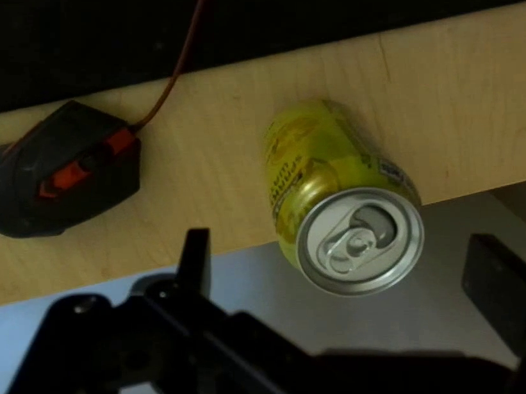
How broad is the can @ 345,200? I'd put it at 5.6 cm.
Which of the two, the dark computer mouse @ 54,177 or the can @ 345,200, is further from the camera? My answer is the dark computer mouse.
